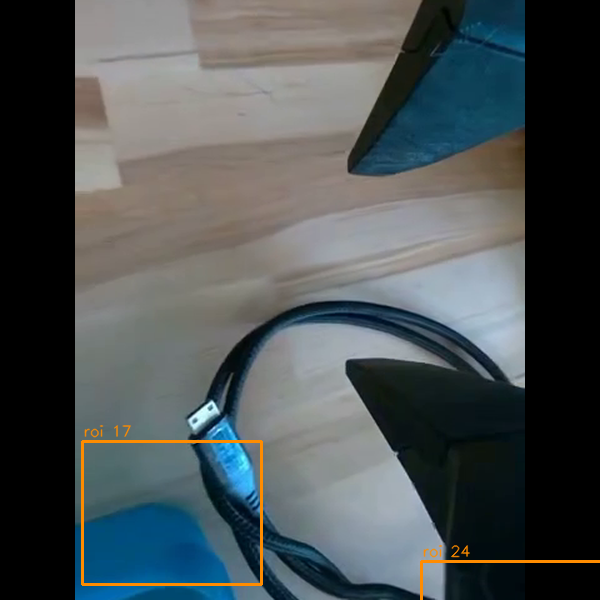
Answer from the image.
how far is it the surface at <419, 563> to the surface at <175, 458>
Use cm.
11.7 cm

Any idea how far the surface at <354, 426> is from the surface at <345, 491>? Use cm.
2.7 cm

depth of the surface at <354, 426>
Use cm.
17.4 cm

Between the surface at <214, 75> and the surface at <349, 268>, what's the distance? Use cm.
10.0 cm

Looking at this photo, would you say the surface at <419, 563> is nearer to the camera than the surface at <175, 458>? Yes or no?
no

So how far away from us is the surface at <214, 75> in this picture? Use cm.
17.0 cm

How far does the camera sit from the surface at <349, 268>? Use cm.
17.9 cm

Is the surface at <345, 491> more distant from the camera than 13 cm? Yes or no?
yes

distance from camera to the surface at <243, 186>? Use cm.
16.9 cm

